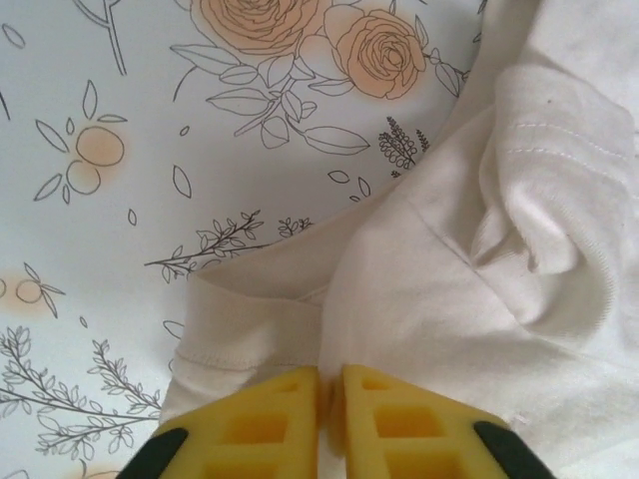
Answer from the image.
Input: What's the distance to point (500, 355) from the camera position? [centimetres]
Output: 12.5 centimetres
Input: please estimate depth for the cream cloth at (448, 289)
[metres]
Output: 0.124 metres
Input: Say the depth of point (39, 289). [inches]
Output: 4.4 inches
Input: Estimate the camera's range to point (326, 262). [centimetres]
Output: 12.2 centimetres
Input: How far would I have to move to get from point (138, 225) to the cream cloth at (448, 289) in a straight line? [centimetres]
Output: 9.7 centimetres
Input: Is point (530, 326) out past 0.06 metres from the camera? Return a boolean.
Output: True
